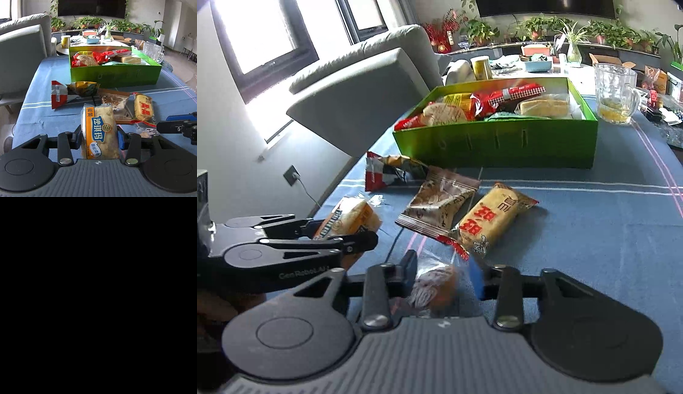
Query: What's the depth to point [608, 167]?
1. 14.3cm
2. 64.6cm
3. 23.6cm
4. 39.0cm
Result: 3
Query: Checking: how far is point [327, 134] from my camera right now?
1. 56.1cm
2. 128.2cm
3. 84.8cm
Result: 3
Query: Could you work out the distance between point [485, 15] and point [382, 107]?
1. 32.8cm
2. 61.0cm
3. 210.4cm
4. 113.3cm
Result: 3
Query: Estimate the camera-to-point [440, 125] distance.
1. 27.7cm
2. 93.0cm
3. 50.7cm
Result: 1
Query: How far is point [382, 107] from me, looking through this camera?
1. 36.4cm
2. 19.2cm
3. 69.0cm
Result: 3
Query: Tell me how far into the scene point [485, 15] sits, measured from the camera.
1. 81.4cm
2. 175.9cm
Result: 2
